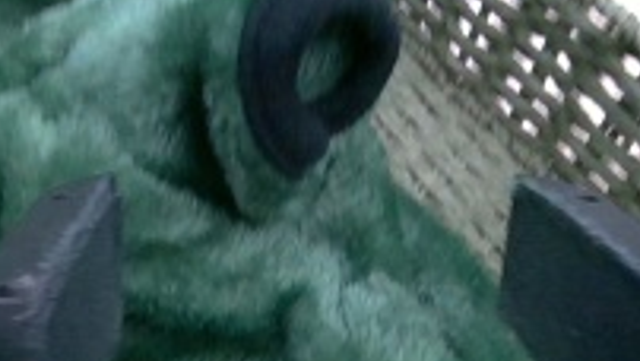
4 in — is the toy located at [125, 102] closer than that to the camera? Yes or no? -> no
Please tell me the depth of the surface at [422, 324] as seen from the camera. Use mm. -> around 141 mm
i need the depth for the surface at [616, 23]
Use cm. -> around 16.4 cm
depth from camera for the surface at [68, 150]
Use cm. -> around 12.7 cm
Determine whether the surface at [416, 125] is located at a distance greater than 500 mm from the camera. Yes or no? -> no
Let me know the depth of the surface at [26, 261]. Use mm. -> around 73 mm
